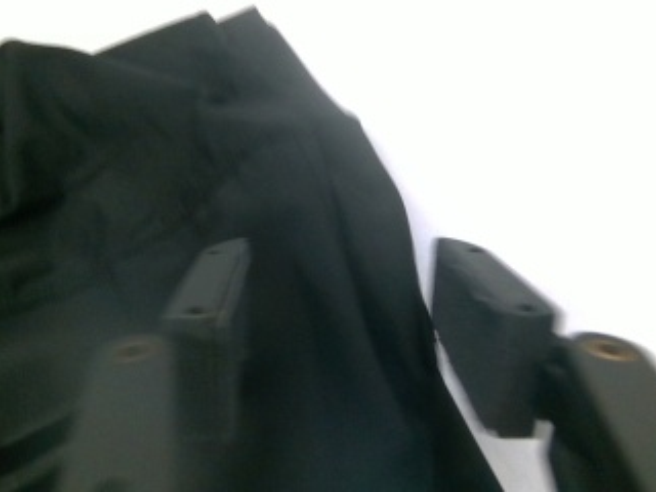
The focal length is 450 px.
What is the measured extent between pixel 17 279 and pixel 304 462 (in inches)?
4.96

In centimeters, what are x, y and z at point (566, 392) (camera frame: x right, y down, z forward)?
(3.4, 2.1, 6.5)

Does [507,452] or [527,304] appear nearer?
[527,304]

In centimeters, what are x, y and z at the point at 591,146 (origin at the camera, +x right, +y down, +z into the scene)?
(9.9, -3.8, 17.4)

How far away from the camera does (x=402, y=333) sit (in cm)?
12.2

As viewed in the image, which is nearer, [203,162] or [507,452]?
[507,452]

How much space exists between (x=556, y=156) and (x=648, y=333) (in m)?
0.070

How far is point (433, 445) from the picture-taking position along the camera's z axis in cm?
10.2

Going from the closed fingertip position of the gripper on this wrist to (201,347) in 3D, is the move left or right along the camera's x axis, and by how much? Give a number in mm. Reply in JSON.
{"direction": "left", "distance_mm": 22}

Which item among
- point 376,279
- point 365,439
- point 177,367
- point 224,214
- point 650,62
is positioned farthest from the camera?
point 650,62

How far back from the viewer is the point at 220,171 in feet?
0.562

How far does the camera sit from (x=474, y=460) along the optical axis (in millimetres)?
102

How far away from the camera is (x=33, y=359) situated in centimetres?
13.2

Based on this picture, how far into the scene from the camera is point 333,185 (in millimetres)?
164

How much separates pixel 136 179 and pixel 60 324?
0.204 ft

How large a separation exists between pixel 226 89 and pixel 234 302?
13.9cm

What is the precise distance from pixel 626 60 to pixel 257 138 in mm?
159

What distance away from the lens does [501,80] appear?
0.644ft

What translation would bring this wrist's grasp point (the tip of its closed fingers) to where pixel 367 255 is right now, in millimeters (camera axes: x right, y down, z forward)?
(10, -4, 27)

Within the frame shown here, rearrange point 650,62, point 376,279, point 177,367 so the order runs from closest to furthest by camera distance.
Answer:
point 177,367, point 376,279, point 650,62

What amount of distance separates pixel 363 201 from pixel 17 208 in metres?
0.135

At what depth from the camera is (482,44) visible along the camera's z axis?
8.22 inches

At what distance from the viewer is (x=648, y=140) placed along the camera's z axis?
0.173 meters

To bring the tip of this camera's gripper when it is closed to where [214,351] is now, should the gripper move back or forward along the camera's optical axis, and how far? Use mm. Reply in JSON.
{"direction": "back", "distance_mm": 43}

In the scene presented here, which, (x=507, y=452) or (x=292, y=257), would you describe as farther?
(x=292, y=257)

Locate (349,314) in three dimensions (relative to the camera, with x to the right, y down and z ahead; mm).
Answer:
(6, 19, 127)

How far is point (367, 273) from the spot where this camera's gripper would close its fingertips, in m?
0.025
